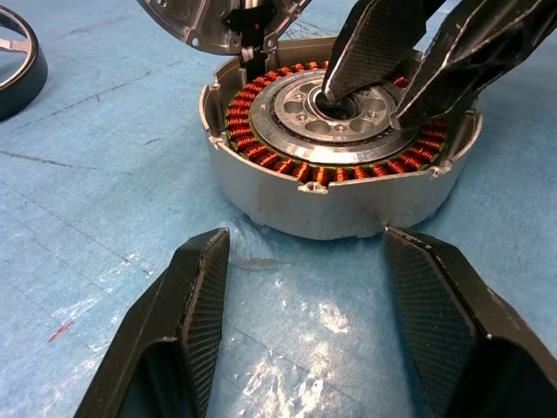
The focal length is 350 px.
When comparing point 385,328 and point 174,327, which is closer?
point 174,327

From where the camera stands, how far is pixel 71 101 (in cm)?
17.8

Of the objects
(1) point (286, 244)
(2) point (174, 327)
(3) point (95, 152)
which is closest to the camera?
(2) point (174, 327)

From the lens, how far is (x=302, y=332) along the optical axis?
9.6cm

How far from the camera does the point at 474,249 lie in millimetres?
113

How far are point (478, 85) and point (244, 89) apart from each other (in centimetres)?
8.3

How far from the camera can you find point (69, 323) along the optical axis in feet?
0.32

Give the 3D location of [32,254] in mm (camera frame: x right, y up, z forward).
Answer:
(-83, -15, 114)

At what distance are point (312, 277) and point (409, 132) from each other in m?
0.06

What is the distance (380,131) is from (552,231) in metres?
0.07

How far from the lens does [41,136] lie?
0.16 m

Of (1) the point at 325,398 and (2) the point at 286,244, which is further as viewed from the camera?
(2) the point at 286,244

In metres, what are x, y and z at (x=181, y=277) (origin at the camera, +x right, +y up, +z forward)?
(-0.023, -0.016, 0.082)

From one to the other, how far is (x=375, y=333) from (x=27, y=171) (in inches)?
5.87

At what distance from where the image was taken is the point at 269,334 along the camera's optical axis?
9.6 centimetres

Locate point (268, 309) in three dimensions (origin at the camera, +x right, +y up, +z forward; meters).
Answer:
(-0.003, -0.029, 0.101)

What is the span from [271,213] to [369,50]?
0.07 meters

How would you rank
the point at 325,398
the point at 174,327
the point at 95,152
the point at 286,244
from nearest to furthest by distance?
the point at 174,327 → the point at 325,398 → the point at 286,244 → the point at 95,152

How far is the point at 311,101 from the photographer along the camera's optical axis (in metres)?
0.12

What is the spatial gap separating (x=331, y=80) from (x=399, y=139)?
30 mm

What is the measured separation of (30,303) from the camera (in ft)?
0.34

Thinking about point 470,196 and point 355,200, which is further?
point 470,196

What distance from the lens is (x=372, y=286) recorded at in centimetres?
10.4
